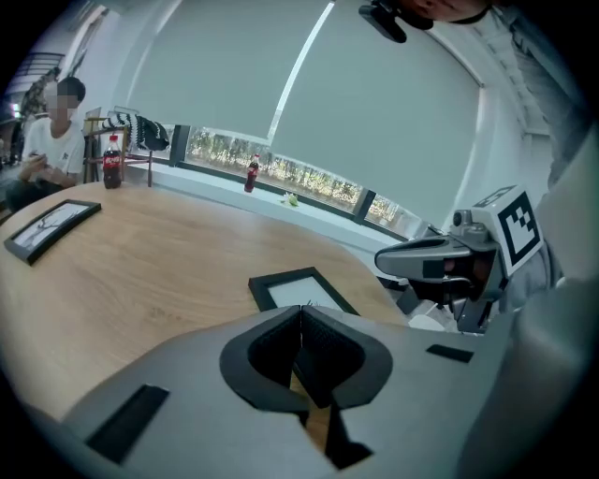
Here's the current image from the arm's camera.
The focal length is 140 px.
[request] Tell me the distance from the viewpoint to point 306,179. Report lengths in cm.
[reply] Approx. 112.1 centimeters.
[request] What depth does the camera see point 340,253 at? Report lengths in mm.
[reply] Approx. 364 millimeters.
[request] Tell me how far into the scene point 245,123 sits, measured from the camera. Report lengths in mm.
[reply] Approx. 797 millimeters.
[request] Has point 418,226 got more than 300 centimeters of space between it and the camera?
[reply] No.
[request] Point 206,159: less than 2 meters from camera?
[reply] Yes.
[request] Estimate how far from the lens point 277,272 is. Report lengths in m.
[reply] Approx. 0.224 meters.
